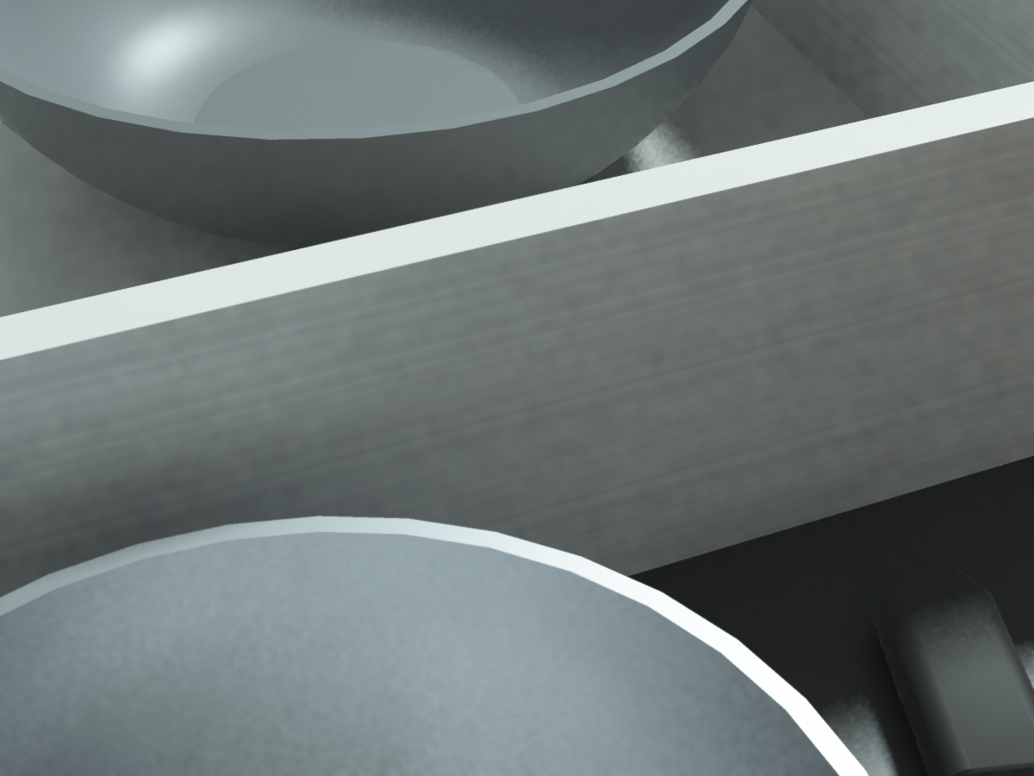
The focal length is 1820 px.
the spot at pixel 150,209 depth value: 35 centimeters
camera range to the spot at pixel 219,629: 25 centimeters
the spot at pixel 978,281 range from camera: 30 centimeters
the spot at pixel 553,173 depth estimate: 34 centimeters
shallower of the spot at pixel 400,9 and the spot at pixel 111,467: the spot at pixel 111,467
